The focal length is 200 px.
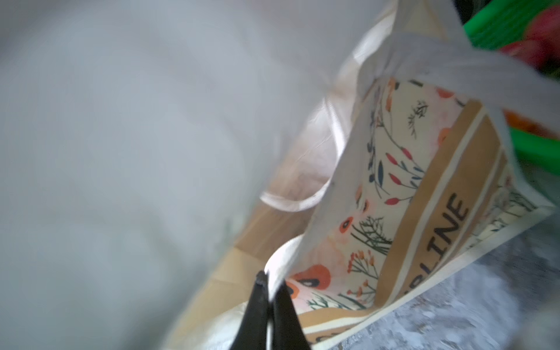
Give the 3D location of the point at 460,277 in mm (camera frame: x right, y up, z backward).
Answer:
(231, -121, -236)

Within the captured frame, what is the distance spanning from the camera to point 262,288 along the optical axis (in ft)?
0.26

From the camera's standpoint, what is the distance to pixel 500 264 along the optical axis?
220 millimetres

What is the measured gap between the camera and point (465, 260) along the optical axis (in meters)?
0.24

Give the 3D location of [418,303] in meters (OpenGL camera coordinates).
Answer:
(0.190, -0.159, -0.249)

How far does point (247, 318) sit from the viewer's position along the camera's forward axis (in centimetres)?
6.6

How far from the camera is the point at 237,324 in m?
0.22

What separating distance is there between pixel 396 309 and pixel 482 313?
0.274 feet

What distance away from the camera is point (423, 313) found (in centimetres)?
24.1

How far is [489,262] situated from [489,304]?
0.141ft

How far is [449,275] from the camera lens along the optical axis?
24.4 centimetres

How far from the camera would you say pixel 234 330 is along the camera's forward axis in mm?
218

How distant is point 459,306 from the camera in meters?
0.22

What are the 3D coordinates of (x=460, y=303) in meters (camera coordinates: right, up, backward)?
(0.220, -0.144, -0.225)
